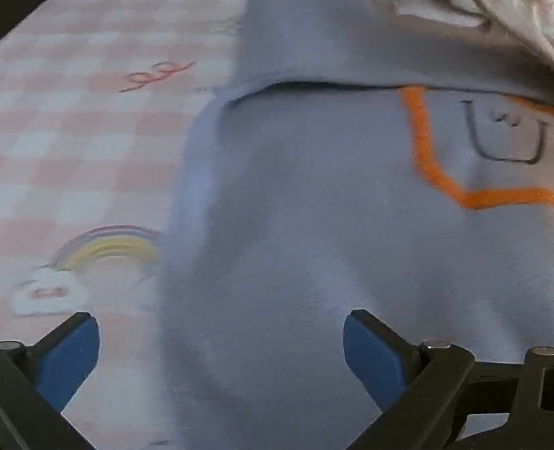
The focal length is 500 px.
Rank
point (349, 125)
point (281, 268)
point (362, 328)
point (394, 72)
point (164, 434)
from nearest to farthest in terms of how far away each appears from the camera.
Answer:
point (362, 328), point (164, 434), point (281, 268), point (349, 125), point (394, 72)

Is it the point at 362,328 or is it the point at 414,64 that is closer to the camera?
the point at 362,328

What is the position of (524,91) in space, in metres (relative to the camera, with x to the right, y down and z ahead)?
(0.193, -0.099, 0.341)

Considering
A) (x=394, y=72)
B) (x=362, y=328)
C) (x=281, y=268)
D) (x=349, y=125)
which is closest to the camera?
(x=362, y=328)

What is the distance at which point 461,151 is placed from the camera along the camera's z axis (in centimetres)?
29.6

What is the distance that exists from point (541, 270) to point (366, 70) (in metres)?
0.19

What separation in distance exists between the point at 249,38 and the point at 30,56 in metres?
0.19

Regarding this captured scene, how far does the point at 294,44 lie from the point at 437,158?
13.6 cm

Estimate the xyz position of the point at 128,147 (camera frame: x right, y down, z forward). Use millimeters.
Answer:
(-91, -48, 295)

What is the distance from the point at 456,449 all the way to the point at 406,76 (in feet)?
1.02

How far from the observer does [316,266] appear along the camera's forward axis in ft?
0.74

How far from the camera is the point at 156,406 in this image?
0.615ft

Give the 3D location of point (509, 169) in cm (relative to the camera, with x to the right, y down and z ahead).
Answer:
(14.6, -3.3, 28.7)

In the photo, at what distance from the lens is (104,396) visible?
0.614 feet

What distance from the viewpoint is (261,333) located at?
0.655 ft

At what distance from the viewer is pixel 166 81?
0.35 m

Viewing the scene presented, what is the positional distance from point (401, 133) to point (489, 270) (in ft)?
0.36

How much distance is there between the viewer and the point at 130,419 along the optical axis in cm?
18.2

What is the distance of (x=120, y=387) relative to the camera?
0.627ft

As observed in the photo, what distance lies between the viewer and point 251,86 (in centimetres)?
32.2

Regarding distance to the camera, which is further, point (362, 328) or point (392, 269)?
point (392, 269)

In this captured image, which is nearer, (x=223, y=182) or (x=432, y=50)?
(x=223, y=182)

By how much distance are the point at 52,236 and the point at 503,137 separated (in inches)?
11.14
